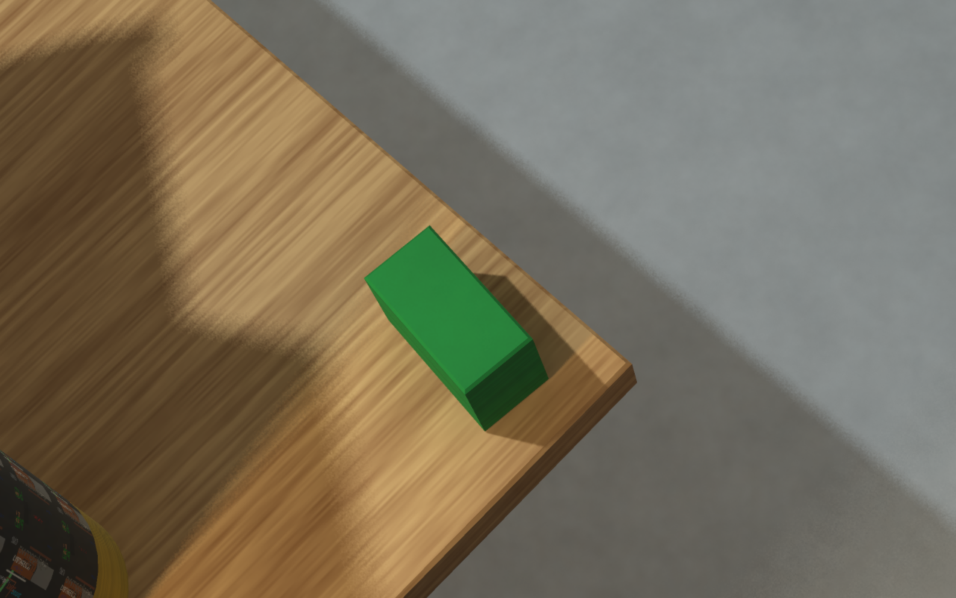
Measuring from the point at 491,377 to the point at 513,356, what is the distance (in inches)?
0.52

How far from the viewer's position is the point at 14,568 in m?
0.747

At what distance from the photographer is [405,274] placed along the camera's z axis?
33.06 inches

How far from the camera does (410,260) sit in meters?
0.842

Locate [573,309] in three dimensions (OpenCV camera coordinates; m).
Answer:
(0.093, 0.010, 1.801)

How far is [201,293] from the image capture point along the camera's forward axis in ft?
3.007

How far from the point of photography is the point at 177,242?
93.0 cm

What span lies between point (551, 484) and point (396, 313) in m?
0.925

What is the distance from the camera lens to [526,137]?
1.882 metres

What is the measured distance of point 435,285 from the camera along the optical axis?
2.740 feet

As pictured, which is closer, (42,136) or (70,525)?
(70,525)

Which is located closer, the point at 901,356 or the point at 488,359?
the point at 488,359

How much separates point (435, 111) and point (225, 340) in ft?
3.387

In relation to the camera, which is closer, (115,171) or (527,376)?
(527,376)

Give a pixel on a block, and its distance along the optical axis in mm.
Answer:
(458, 327), 825 mm

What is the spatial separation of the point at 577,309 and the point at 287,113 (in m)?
0.881

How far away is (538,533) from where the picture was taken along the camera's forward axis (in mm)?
1721

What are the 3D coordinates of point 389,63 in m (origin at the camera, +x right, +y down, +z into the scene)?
(-0.093, -0.248, 1.943)
